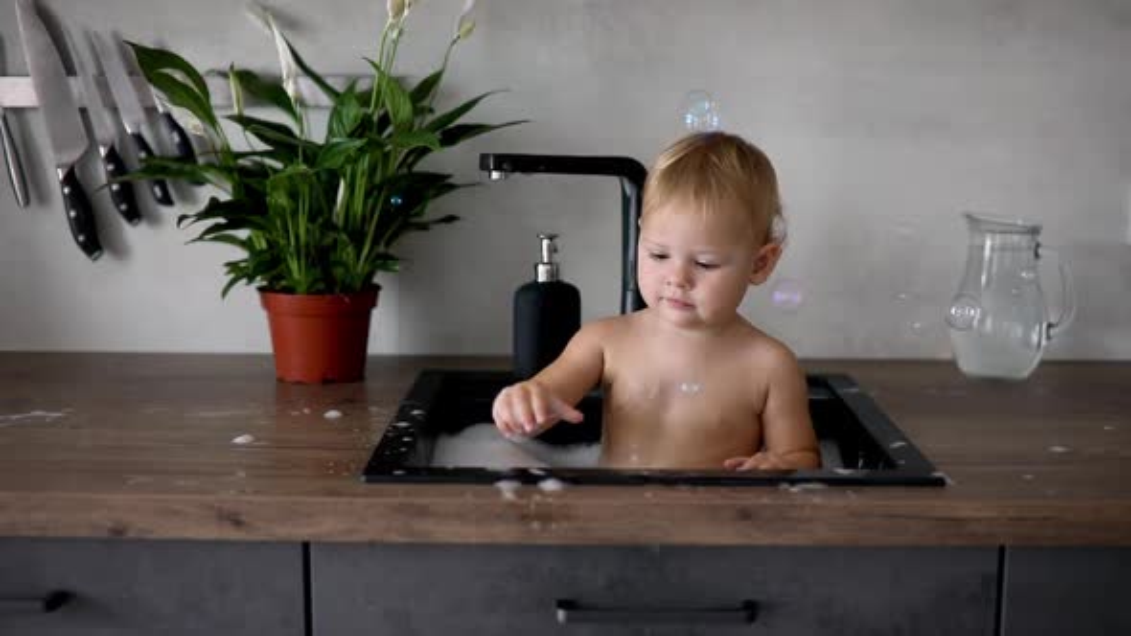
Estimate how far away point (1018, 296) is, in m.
1.41
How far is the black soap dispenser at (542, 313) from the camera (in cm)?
131.1
